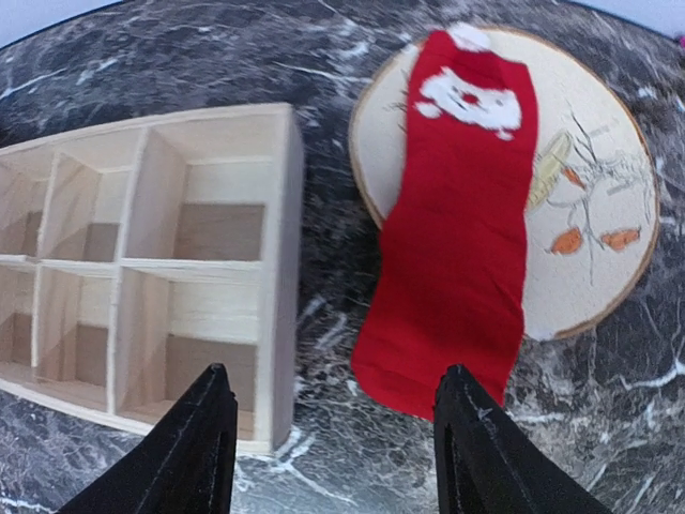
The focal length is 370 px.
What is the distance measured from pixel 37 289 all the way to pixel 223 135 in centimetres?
14.2

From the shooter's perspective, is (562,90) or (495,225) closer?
(495,225)

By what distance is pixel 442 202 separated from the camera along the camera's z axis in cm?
17.6

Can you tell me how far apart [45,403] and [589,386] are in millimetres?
310

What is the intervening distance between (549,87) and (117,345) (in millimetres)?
297

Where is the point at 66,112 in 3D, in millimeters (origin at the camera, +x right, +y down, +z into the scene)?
(-230, -126, 245)

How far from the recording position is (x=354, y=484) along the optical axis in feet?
0.58

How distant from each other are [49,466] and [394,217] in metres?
0.30

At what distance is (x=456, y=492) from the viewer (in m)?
0.06

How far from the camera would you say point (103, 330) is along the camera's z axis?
200 mm

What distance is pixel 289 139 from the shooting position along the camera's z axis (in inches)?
6.56

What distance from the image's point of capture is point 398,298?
0.18m

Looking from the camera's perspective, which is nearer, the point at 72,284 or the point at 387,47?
the point at 72,284

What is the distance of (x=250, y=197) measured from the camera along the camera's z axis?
0.687 ft

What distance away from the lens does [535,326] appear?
0.17 m

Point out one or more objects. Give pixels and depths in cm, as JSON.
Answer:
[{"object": "round tan plate", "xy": [594, 214], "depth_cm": 18.6}, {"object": "flat sock", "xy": [460, 236], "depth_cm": 17.2}]

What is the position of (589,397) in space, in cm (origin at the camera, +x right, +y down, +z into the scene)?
(15.7, 8.5, 17.5)

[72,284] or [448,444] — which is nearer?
[448,444]
